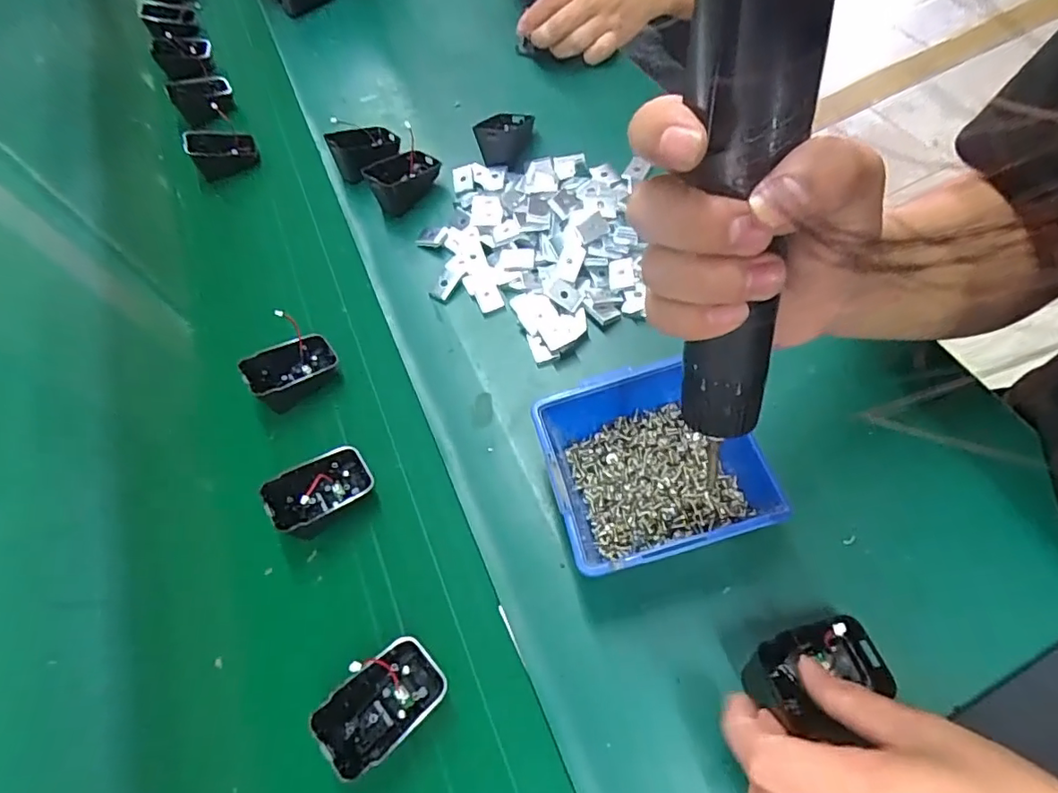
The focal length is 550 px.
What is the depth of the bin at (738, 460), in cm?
34.2
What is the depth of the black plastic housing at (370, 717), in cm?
32.2
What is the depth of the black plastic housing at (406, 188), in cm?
52.9
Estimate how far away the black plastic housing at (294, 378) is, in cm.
44.6
